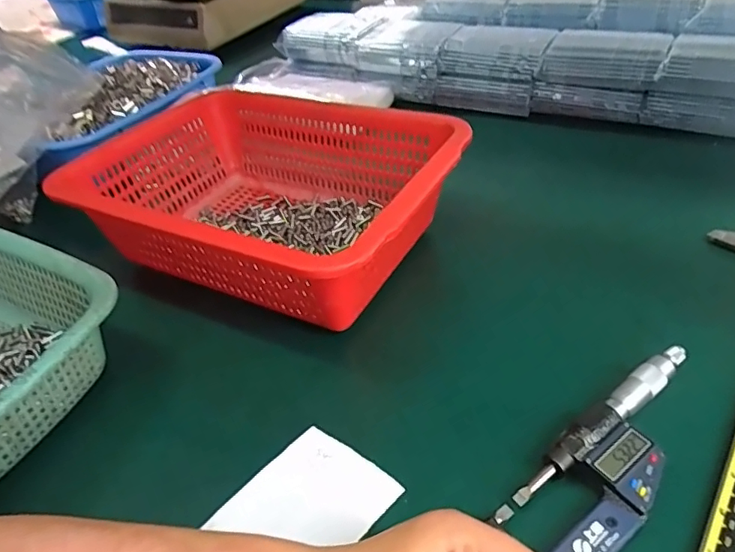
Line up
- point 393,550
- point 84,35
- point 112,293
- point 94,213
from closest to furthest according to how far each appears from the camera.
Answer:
point 393,550, point 112,293, point 94,213, point 84,35

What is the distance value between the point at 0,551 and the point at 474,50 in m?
0.677

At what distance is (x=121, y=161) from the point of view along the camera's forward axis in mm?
507

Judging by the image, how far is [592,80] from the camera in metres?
0.642

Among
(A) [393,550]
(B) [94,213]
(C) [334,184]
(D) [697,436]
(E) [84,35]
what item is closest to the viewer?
(A) [393,550]

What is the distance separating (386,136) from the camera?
1.621ft

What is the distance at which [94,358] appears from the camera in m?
0.376

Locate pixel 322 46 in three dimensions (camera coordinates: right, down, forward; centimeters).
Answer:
(-6.9, -34.9, 81.5)

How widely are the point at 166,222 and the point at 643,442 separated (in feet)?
1.070

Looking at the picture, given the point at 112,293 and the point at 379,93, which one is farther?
the point at 379,93

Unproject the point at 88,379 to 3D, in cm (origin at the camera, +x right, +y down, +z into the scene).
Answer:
(-19.5, 7.3, 37.6)

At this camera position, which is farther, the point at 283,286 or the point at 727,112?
the point at 727,112

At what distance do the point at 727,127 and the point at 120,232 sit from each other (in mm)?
625

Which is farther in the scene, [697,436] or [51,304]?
[51,304]

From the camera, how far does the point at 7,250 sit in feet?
1.350

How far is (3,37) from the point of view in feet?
2.060

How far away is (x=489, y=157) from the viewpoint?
72.3 centimetres

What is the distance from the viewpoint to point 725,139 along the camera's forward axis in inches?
23.48

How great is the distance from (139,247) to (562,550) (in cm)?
37.5

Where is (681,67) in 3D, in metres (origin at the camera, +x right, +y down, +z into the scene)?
(0.342, -0.227, 0.586)

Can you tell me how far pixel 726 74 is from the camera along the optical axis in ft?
1.877

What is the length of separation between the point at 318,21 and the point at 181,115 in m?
0.429

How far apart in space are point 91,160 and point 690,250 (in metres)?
0.540
